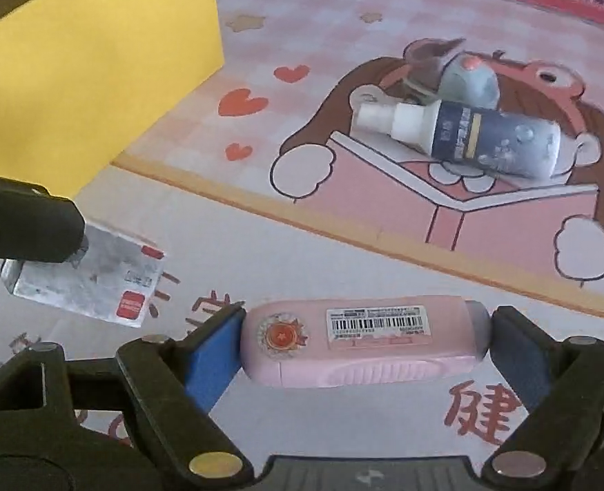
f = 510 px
In this picture, how far from the camera is the spot at pixel x=204, y=184?
A: 108.3cm
B: 29.0cm
C: 56.1cm
D: 209.3cm
Answer: B: 29.0cm
How far from the camera would you say the spot at pixel x=593, y=404 is?
A: 0.7cm
B: 3.2cm
C: 1.5cm
D: 6.8cm
Answer: D: 6.8cm
I'm trying to tell which is farther from the camera, the spot at pixel x=558, y=178 or the spot at pixel x=90, y=239.
A: the spot at pixel x=90, y=239
B: the spot at pixel x=558, y=178
Answer: B: the spot at pixel x=558, y=178
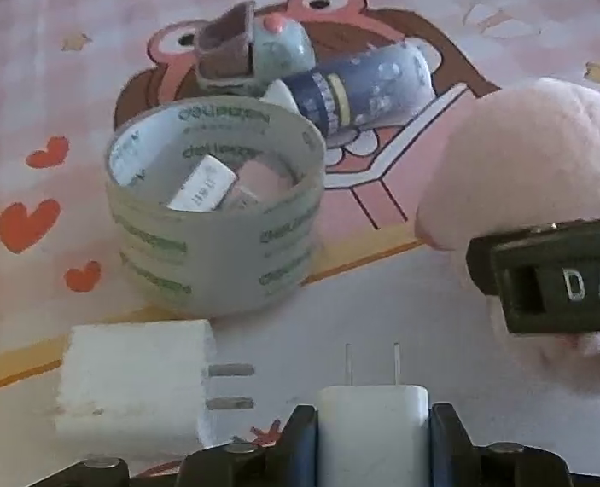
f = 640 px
In this picture, how far from the camera is the spot at pixel x=27, y=95?
A: 35.5cm
B: 79.0cm
C: 23.8cm
D: 53.0cm
Answer: A: 35.5cm
How far from the camera would you say the spot at pixel x=116, y=344 is?
A: 32.7cm
B: 20.8cm
C: 51.4cm
D: 80.7cm
Answer: B: 20.8cm
I'm trying to tell which is farther from the camera, the spot at pixel x=561, y=298 or the spot at pixel x=283, y=325.
A: the spot at pixel x=561, y=298
B: the spot at pixel x=283, y=325
Answer: B: the spot at pixel x=283, y=325
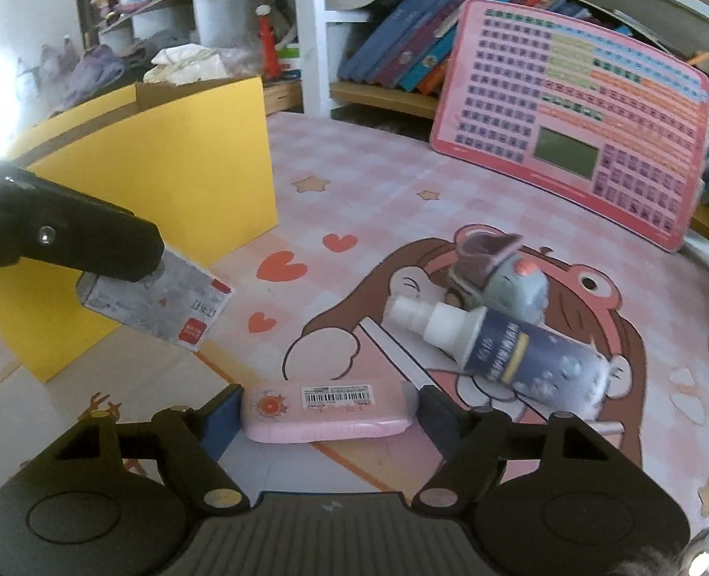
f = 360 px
In this picture, how far from the camera is the spot at pixel x=269, y=53?
A: 111.7cm
B: 53.1cm
Answer: B: 53.1cm
How far from the camera would you say the spot at pixel x=587, y=264 is?
A: 25.5cm
B: 16.2cm
Answer: A: 25.5cm
I'm trying to tell which is farther from the camera, the spot at pixel x=624, y=279 or the spot at pixel x=245, y=452.
A: the spot at pixel x=245, y=452
B: the spot at pixel x=624, y=279
Answer: B: the spot at pixel x=624, y=279
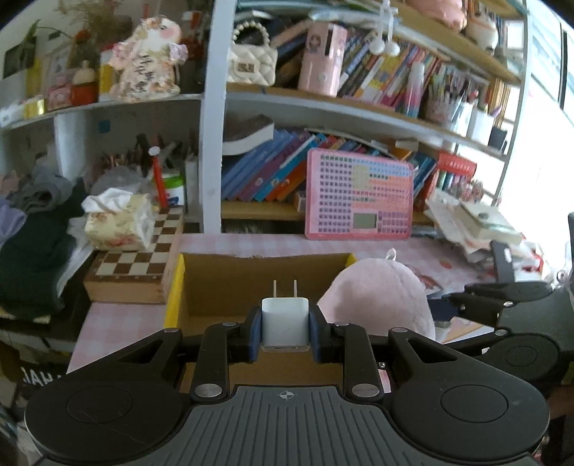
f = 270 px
In this picture, how far from the camera is the spot at pixel x=209, y=110?
A: 73.6cm
B: 28.0cm
C: 45.4cm
Answer: C: 45.4cm
How far from the camera would you say the spot at pixel x=190, y=305 is?
A: 18.3cm
B: 9.1cm
C: 74.6cm
D: 37.0cm
Answer: D: 37.0cm
I'm trying to tell which is farther from the camera, the spot at pixel x=355, y=230 or the spot at pixel x=268, y=279.
A: the spot at pixel x=355, y=230
B: the spot at pixel x=268, y=279
Answer: A: the spot at pixel x=355, y=230
